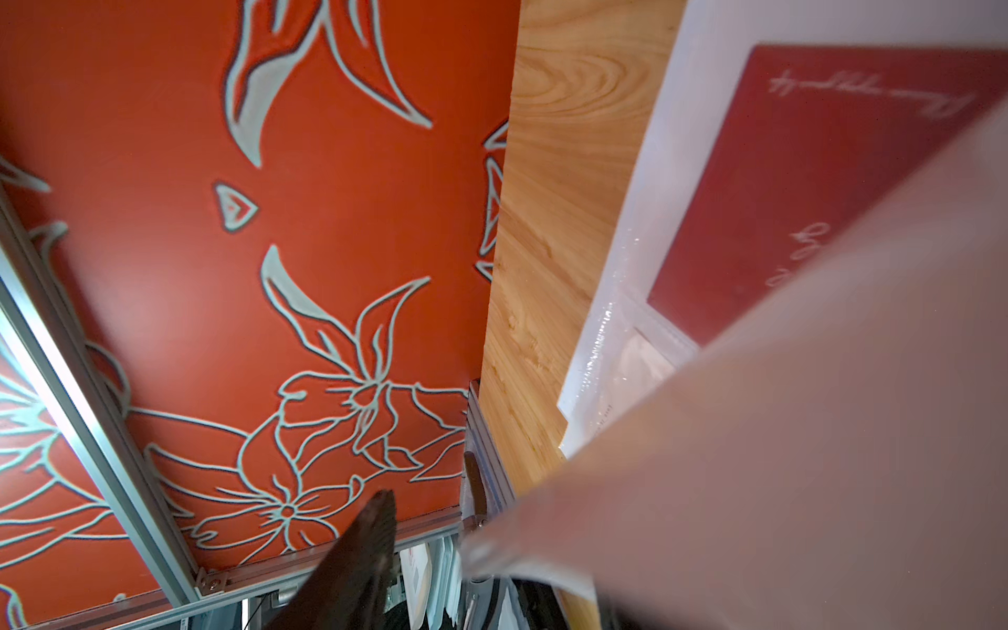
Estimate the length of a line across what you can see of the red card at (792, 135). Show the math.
Actual span ≈ 5.8 cm
Endpoints: (742, 76), (860, 215)
Apparent span = √((860 - 742)² + (215 - 76)²) = 182 px
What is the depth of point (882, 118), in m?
0.089
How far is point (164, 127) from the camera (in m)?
0.297
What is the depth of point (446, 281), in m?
0.449
